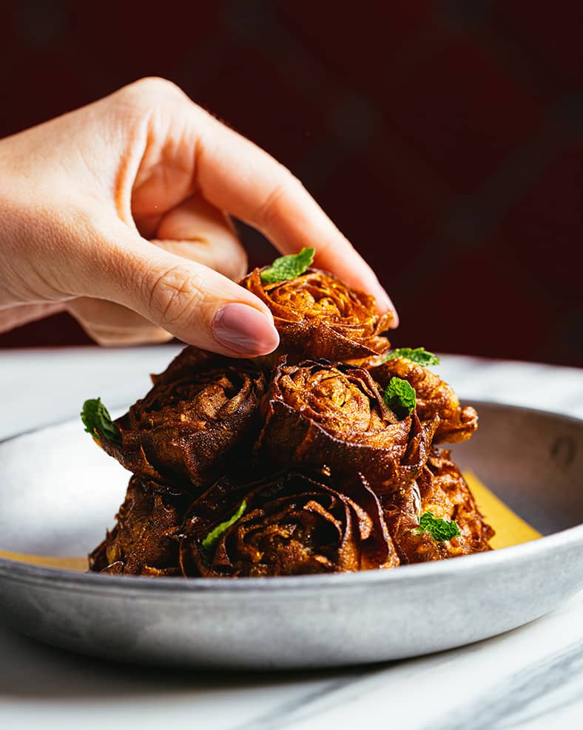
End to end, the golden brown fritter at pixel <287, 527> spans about 5.4 cm.
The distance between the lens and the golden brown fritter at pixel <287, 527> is 38.4 cm.
